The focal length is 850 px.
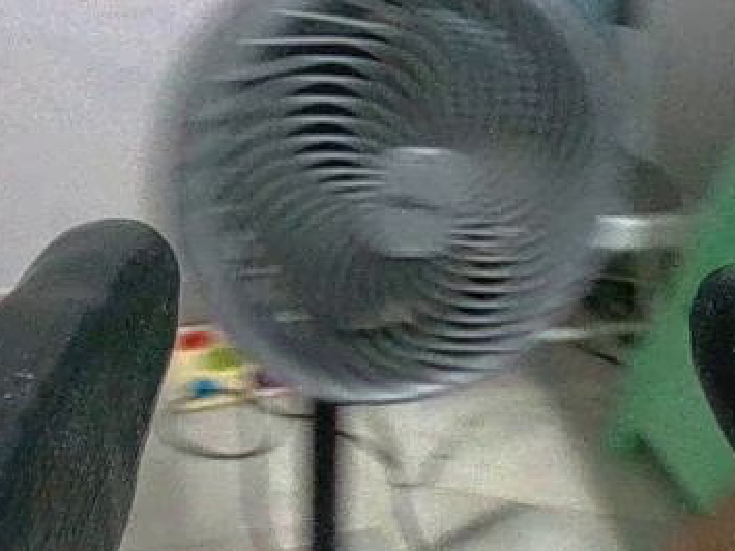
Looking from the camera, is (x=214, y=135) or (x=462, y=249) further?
(x=462, y=249)

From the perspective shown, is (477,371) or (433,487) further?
(433,487)

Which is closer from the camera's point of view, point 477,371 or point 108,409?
point 108,409

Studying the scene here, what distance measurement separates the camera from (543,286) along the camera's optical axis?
1.579 feet

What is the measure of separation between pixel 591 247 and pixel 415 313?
0.109m

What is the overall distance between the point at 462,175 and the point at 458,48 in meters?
0.065

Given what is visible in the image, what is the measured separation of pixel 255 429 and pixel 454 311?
0.753m

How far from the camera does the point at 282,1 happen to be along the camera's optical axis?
387mm

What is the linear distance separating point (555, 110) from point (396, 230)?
109mm

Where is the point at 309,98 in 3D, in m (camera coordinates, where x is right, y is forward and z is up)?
(-0.028, 0.405, 0.086)

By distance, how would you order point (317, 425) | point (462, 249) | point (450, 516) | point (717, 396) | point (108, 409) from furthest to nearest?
point (450, 516) → point (317, 425) → point (462, 249) → point (717, 396) → point (108, 409)

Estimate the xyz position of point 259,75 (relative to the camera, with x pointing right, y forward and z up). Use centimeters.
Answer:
(-5.0, 39.3, 9.4)

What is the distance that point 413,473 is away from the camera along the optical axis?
3.677ft

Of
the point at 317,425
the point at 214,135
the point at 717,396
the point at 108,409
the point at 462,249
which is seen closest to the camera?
the point at 108,409

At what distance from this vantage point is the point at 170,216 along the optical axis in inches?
16.48

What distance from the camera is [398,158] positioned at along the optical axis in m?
0.427

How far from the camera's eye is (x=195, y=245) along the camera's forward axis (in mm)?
417

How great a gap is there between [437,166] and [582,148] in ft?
0.286

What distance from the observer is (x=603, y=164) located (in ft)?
1.527

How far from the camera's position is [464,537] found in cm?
104.3

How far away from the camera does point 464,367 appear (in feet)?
1.598

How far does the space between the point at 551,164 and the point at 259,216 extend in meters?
0.162

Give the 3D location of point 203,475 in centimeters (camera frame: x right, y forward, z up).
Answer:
(-20.9, 110.3, -25.6)
